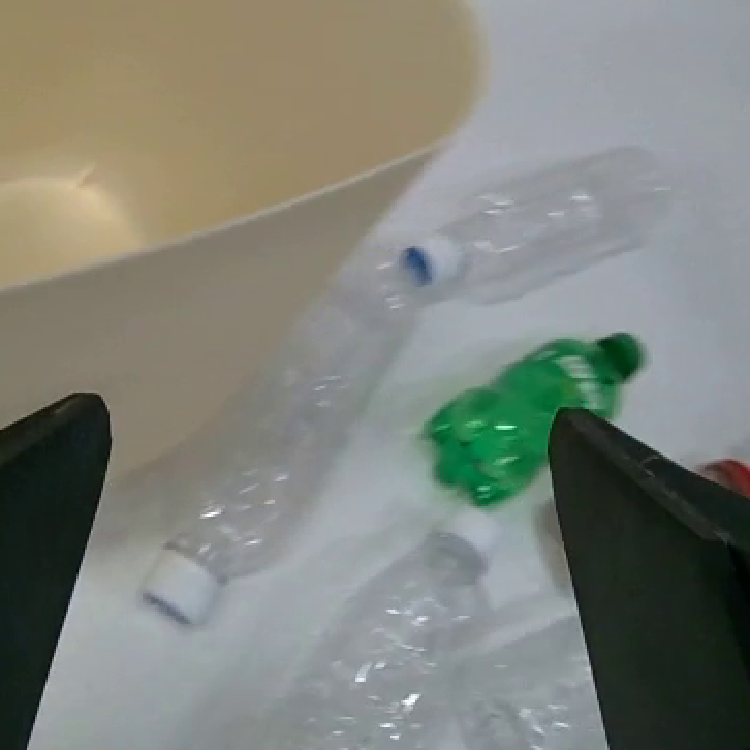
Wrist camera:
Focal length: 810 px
Query: The bin at 60,96 is where the green bottle has to end up. Which way does it move, left or right?
Options: left | right
Result: left
Query: In the photo, compared with the bin at 60,96, is the green bottle down or up?
Options: up | down
Result: down
Query: Does forward motion of 540 mm put the gripper's fingertips on the far side of the point level with the bin at 60,96?
Options: No | Yes
Result: Yes
